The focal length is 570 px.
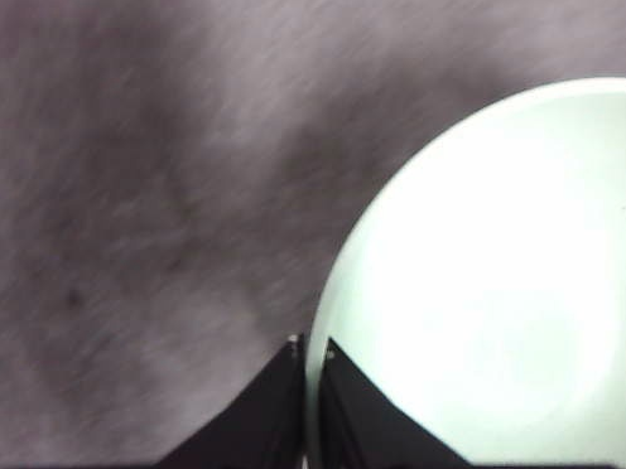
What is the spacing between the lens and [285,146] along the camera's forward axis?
0.188 metres

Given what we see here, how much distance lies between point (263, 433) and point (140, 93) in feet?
0.407

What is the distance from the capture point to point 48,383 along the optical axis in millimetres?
160

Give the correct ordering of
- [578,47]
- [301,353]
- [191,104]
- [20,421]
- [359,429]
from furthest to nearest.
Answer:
1. [578,47]
2. [191,104]
3. [20,421]
4. [301,353]
5. [359,429]

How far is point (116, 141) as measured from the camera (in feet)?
0.567

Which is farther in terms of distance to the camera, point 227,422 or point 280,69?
point 280,69

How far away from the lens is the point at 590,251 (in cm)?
16.5

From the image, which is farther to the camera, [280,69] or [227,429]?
[280,69]

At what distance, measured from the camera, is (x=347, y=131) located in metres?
0.194

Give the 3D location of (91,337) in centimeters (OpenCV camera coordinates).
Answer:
(-6.4, 3.0, 16.5)

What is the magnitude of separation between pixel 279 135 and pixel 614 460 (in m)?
0.137

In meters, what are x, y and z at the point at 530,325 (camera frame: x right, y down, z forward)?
(0.064, 0.027, 0.169)

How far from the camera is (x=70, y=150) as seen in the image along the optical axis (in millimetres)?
169

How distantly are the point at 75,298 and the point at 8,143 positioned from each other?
0.048 metres

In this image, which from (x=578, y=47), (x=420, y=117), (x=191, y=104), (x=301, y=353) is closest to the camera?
(x=301, y=353)

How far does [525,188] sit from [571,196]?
13 millimetres

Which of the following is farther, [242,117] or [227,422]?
[242,117]

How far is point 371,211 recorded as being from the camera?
111mm

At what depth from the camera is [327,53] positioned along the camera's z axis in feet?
0.642

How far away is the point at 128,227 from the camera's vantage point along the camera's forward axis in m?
0.171

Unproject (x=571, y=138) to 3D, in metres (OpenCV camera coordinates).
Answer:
(0.063, -0.024, 0.141)

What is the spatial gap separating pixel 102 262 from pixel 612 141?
0.141m
